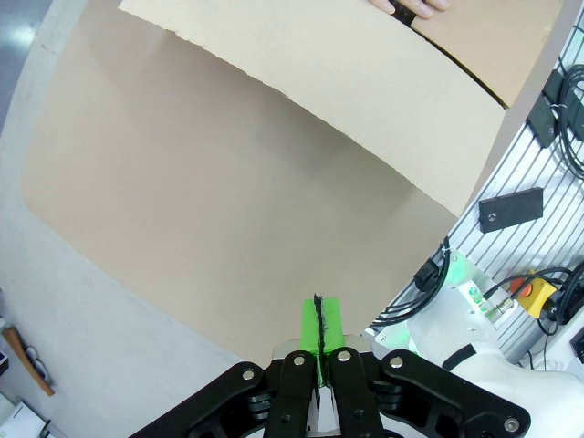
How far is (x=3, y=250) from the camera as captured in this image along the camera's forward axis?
1.506 metres

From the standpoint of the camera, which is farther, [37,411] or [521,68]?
[37,411]

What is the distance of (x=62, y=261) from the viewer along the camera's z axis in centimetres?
146.3

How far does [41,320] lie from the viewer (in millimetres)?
1644

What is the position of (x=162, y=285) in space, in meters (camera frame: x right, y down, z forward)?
(-0.185, 0.093, 0.456)

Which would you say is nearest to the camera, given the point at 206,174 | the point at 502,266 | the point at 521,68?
the point at 521,68

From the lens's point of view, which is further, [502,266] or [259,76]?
[502,266]

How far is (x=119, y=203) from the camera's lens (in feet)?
1.380

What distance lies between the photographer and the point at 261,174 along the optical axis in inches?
15.61

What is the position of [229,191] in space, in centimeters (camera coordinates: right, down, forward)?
(-7.4, -3.8, 40.5)

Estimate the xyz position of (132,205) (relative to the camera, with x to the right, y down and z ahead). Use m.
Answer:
(-0.215, -0.022, 0.420)

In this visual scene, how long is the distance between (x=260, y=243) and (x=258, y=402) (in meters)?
0.333

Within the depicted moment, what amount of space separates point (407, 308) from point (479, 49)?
458 mm

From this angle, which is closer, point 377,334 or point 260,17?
point 260,17

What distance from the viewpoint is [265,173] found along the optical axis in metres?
0.396

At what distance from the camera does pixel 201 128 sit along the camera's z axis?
38.3 centimetres

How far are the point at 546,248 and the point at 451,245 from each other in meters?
0.249

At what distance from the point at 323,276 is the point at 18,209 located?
1.836 m

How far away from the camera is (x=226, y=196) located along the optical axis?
1.337ft

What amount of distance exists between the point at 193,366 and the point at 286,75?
5.495ft

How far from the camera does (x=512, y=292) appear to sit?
1.794 feet

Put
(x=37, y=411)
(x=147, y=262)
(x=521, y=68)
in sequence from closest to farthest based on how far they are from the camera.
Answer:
(x=521, y=68), (x=147, y=262), (x=37, y=411)

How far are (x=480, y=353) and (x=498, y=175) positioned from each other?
0.319m
